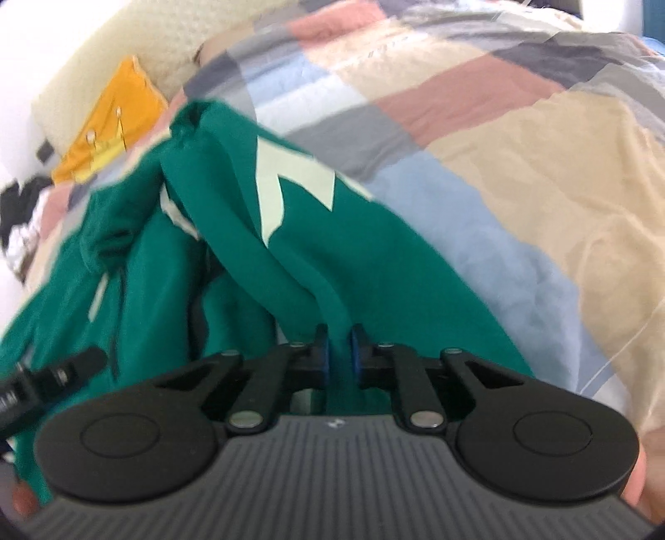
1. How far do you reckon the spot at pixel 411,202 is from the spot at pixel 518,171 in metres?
0.095 metres
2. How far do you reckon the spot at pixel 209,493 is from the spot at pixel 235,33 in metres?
1.110 metres
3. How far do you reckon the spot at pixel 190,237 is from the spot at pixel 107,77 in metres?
1.120 metres
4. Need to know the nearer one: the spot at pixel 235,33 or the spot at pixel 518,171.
the spot at pixel 518,171
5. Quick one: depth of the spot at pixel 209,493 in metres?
0.035 metres
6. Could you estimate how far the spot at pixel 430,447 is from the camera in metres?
0.047 metres
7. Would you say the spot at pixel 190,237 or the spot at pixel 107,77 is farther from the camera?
the spot at pixel 107,77
